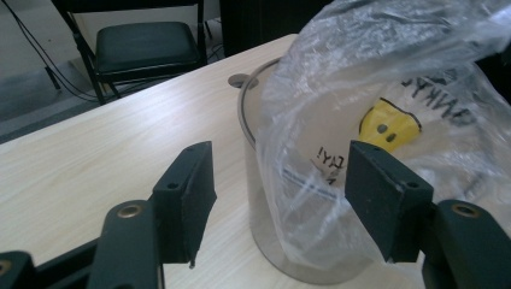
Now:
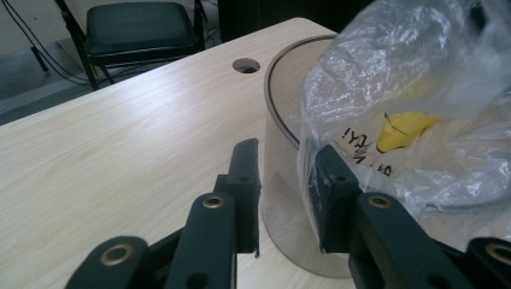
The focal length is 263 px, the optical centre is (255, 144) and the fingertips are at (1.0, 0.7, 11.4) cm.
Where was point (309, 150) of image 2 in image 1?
[268, 159]
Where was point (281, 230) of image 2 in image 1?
[267, 239]
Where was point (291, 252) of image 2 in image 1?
[277, 259]
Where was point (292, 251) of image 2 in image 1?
[278, 258]
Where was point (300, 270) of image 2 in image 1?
[285, 276]
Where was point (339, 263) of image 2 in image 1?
[318, 270]
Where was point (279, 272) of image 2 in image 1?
[264, 279]
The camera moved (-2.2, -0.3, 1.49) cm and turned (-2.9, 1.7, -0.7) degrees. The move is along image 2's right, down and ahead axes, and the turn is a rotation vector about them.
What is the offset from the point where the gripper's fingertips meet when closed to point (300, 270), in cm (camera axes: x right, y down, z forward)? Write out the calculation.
In image 1: (285, 276)
Lens distortion: small
Corrected for the turn = (285, 276) rotated by (2.9, -1.7, 0.7) degrees = (275, 260)
Parallax in x = 275 - 300 = -25 px
Pixels from centre = 275 - 255 = 20 px
Depth = (focal length × move right - pixels from centre × move ahead) / parallax = (263 × (-2.2) - 20 × 1.49) / (-25) = (-578.6 - 29.8) / (-25) = -608.4 / (-25) = 24.3 cm
Right of the camera = (x - centre x) × depth / focal length = (300 - 255) × 24.3 / 263 = 4.2 cm
Down from the camera = (y - centre y) × depth / focal length = (270 - 144) × 24.3 / 263 = 11.6 cm
Offset = (right, down, depth) - fingertips = (4.2, 11.6, 24.3) - (1.0, 0.7, 11.4) = (3.2, 10.9, 12.9) cm
Between the fingers? no
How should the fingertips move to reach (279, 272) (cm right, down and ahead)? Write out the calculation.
In image 1: (264, 279)
Lens distortion: small
Corrected for the turn = (264, 279) rotated by (2.9, -1.7, 0.7) degrees = (255, 263)
Parallax in x = 255 - 279 = -24 px
Pixels from centre = 255 - 255 = 0 px
Depth = (focal length × move right - pixels from centre × move ahead) / parallax = (263 × (-2.2) - 0 × 1.49) / (-24) = (-578.6 - 0) / (-24) = -578.6 / (-24) = 24.1 cm
Right of the camera = (x - centre x) × depth / focal length = (279 - 255) × 24.1 / 263 = 2.2 cm
Down from the camera = (y - centre y) × depth / focal length = (272 - 144) × 24.1 / 263 = 11.7 cm
Offset = (right, down, depth) - fingertips = (2.2, 11.7, 24.1) - (1.0, 0.7, 11.4) = (1.2, 11.0, 12.7) cm
Between the fingers? no
